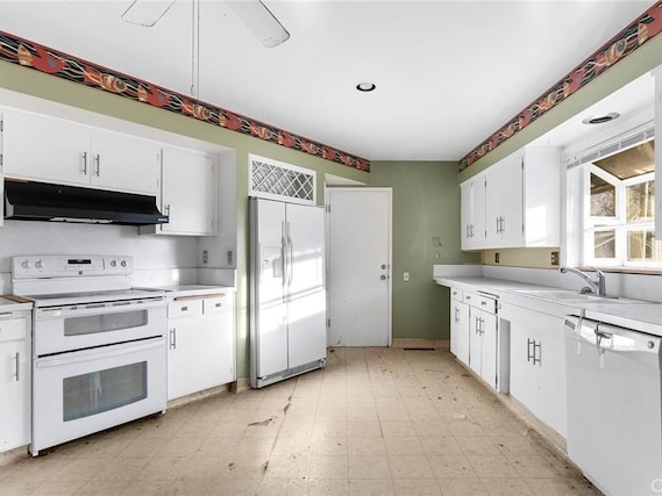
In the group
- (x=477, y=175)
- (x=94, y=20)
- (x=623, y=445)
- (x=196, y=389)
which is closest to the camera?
(x=623, y=445)

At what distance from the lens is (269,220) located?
358cm

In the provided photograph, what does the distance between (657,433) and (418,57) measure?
89.4 inches

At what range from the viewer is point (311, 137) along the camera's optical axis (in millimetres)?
4107

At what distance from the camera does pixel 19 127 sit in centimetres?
246

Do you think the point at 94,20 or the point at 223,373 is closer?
the point at 94,20

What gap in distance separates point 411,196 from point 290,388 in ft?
9.29

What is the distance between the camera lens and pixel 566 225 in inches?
124

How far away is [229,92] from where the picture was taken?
9.79ft

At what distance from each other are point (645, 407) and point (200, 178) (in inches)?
134

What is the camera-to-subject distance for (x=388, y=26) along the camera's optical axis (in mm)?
2073

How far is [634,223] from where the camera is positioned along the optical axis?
8.41 ft

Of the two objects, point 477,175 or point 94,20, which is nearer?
point 94,20

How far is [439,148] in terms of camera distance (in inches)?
172

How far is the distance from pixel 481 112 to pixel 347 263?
2416mm

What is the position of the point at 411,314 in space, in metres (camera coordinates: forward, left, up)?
(4.92, -1.05, -0.86)

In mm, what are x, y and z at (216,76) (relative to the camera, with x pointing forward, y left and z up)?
(2714, 803, 1217)

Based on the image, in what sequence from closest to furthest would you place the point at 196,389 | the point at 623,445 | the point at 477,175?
1. the point at 623,445
2. the point at 196,389
3. the point at 477,175

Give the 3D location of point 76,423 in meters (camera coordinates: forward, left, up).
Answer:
(2.41, 1.58, -1.09)

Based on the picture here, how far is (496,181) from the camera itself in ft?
12.3

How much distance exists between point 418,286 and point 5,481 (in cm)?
411

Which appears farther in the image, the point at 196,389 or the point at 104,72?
the point at 196,389

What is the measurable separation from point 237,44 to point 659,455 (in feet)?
9.39
